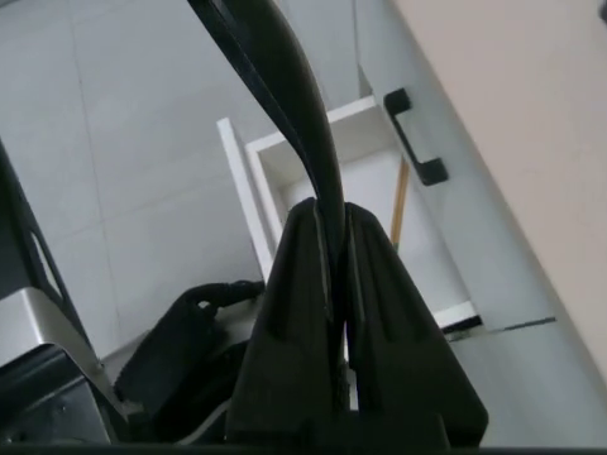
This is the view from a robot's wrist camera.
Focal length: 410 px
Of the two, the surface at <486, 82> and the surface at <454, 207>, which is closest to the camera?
The surface at <486, 82>.
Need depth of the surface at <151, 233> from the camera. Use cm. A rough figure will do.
114 cm.
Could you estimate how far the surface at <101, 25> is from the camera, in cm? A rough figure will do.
139 cm.
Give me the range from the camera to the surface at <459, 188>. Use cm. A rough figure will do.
34 cm.
